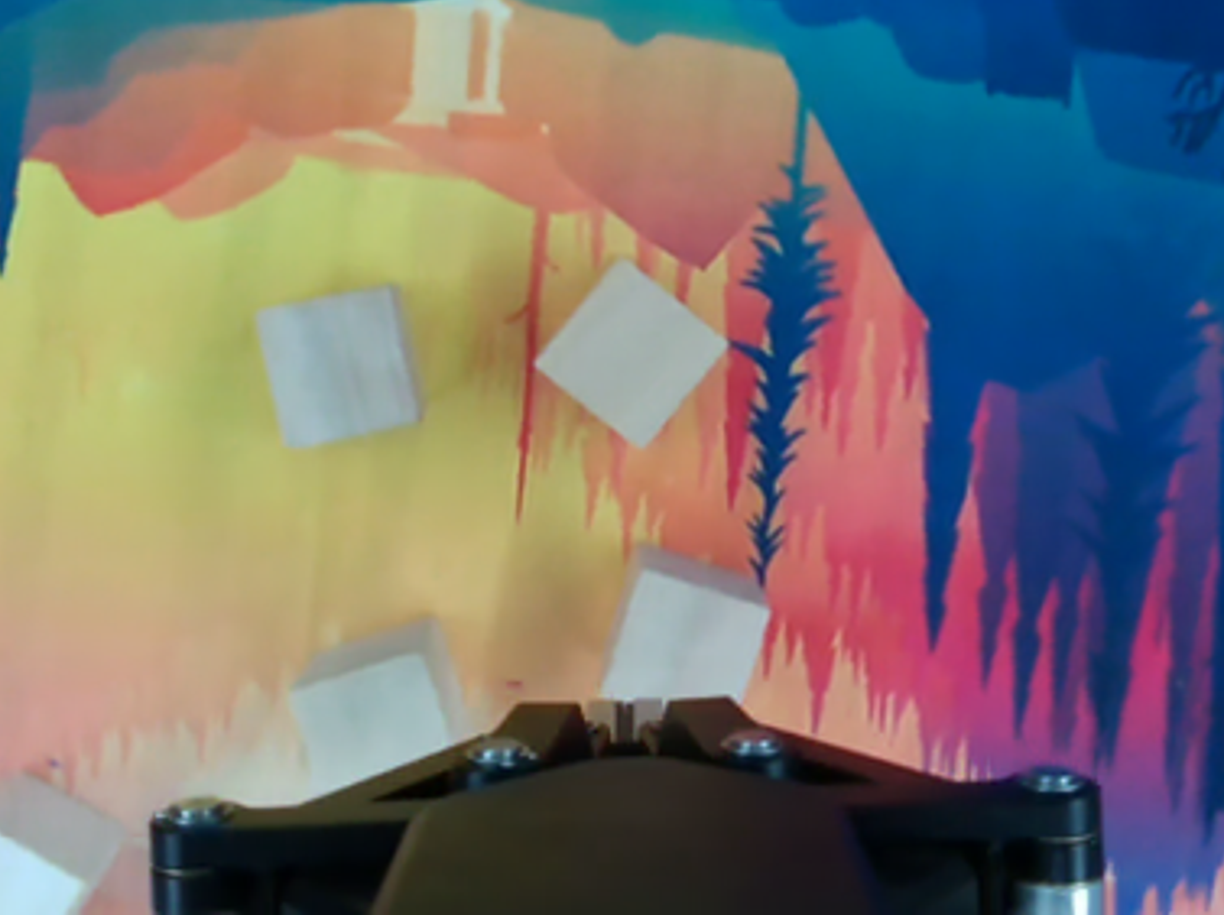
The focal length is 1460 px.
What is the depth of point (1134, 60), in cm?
34.0
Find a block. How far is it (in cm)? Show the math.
Location: (634, 352)
Edge pixels: (576, 309), (687, 399)
Apparent size = √((687 - 576)² + (399 - 309)²) = 143 px
True size ≈ 3.1 cm
Distance = focal length · true size / apparent size = 1460 · 3.1 / 143 = 31.7 cm
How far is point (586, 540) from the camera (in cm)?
34.5
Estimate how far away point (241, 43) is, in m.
0.332
